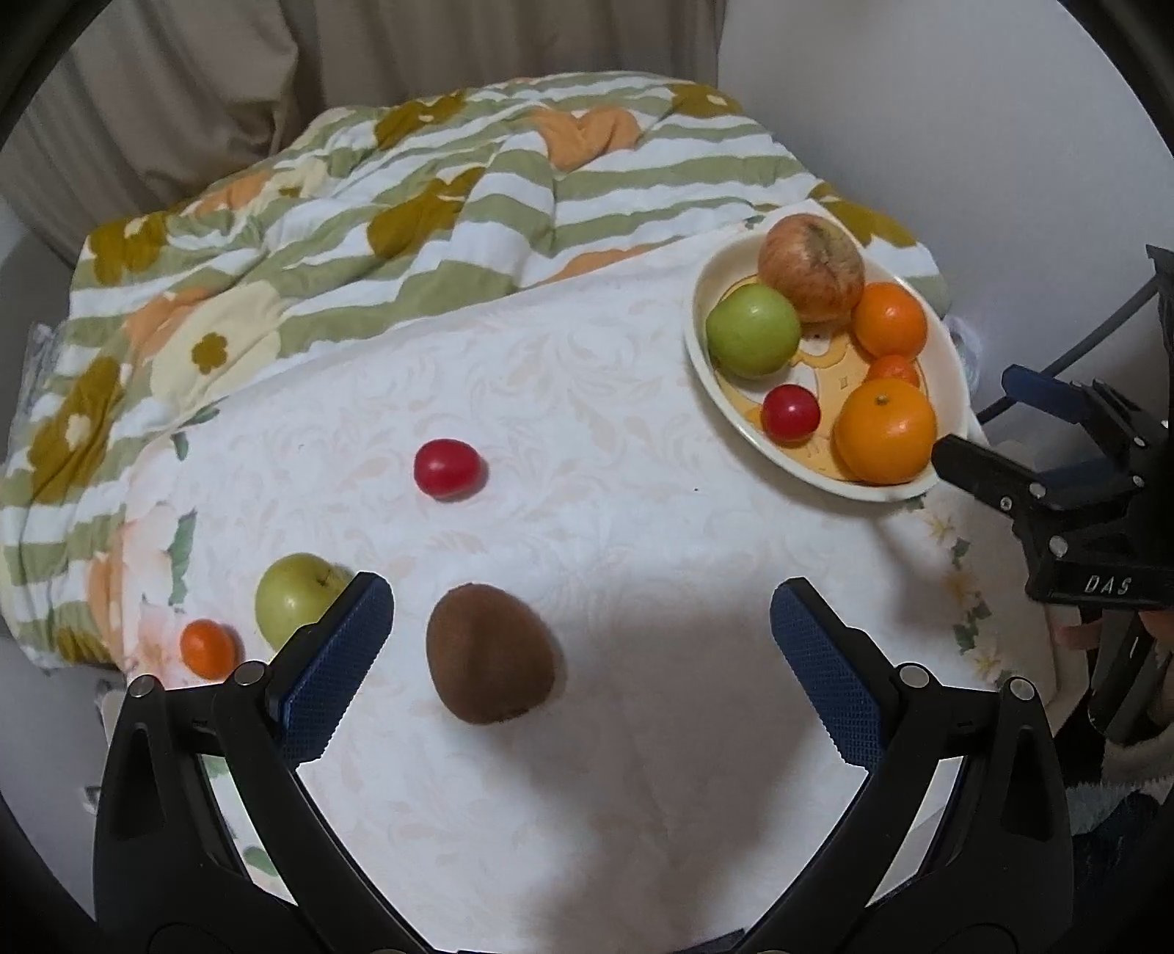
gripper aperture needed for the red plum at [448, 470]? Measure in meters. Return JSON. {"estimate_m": 0.039}
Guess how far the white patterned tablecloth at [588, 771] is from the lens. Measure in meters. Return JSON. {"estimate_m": 0.172}
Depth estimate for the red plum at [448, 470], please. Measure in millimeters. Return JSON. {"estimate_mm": 217}
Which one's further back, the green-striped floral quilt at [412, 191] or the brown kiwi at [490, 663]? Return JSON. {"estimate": "green-striped floral quilt"}
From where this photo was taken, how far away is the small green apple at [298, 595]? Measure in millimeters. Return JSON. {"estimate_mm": 164}
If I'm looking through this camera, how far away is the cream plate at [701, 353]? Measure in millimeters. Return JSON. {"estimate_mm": 225}
